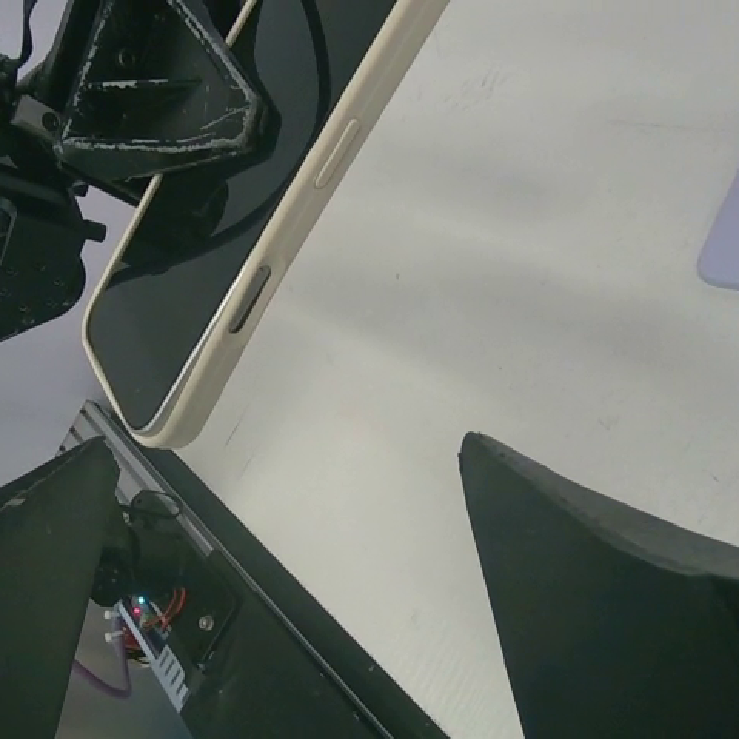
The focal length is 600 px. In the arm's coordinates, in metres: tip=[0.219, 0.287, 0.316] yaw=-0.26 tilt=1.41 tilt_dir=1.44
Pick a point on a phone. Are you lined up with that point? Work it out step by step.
Phone: at (217, 231)
Spot straight below the gripper: (606, 589)
Offset right in the image ≈ -0.005 m
Offset up in the image ≈ 0.058 m
Image right, in the arm's axes = (cos(yaw), sin(yaw)) = (cos(-0.26), sin(-0.26)) = (0.966, -0.257)
Image up, in the arm's axes = (-sin(yaw), cos(yaw)) = (0.257, 0.966)
Move = offset right × image right + offset up × image up = -0.005 × (0.966, -0.257) + 0.058 × (0.257, 0.966) = (0.010, 0.057) m
New position = tip + move = (0.219, 0.287) + (0.010, 0.057) = (0.229, 0.344) m
Length of the move = √(0.010² + 0.057²) = 0.058 m
Lined up (within 0.02 m)? 0.058 ≥ 0.02, so no
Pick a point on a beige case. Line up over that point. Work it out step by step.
Beige case: at (179, 419)
Spot straight below the gripper: (606, 589)
Offset right in the image ≈ -0.027 m
Offset up in the image ≈ 0.011 m
Image right, in the arm's axes = (cos(yaw), sin(yaw)) = (cos(-0.26), sin(-0.26)) = (0.966, -0.257)
Image up, in the arm's axes = (-sin(yaw), cos(yaw)) = (0.257, 0.966)
Move = offset right × image right + offset up × image up = -0.027 × (0.966, -0.257) + 0.011 × (0.257, 0.966) = (-0.023, 0.018) m
New position = tip + move = (0.219, 0.287) + (-0.023, 0.018) = (0.196, 0.305) m
Length of the move = √((-0.023)² + 0.018²) = 0.029 m
Already lined up (within 0.02 m)? 0.029 ≥ 0.02, so no
